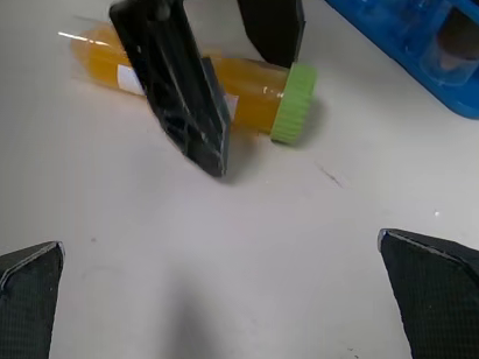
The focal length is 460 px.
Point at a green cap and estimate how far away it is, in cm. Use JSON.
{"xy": [302, 77], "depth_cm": 19.5}
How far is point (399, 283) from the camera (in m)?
0.09
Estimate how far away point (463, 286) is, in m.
0.07
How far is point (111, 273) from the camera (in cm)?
16.9
